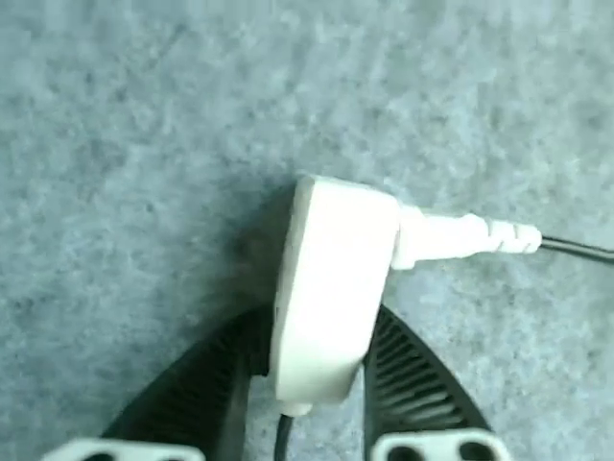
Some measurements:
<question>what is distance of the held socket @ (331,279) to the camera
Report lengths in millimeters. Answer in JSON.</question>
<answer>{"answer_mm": 93}</answer>
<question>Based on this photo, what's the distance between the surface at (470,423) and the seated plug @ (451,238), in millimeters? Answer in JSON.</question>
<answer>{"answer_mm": 41}</answer>
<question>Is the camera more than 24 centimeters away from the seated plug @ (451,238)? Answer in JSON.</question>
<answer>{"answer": false}</answer>
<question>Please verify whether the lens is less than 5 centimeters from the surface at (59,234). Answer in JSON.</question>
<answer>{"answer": false}</answer>
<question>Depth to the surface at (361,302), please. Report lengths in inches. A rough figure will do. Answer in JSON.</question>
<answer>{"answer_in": 4}</answer>
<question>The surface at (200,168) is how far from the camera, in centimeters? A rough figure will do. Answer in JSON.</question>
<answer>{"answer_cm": 11}</answer>
